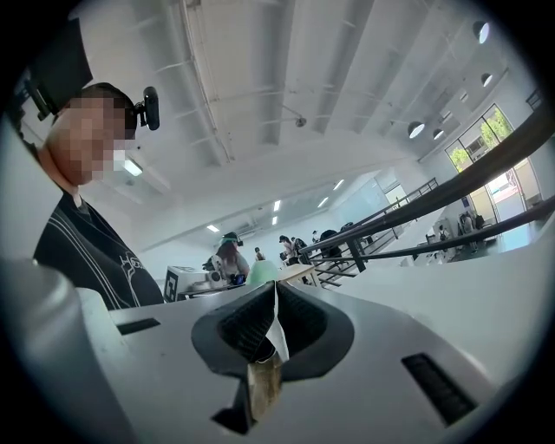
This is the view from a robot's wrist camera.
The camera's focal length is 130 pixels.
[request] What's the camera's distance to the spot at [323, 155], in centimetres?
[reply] It's roughly 322.7 centimetres from the lens.
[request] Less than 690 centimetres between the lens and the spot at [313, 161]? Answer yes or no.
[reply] Yes
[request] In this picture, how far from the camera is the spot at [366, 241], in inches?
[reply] Somewhere near 146.4 inches.
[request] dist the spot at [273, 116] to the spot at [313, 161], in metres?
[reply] Looks like 1.467 metres.
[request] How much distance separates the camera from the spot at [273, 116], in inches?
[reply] The spot at [273, 116] sits about 97.1 inches away.
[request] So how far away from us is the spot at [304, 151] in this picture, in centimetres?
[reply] Close to 319.6 centimetres.
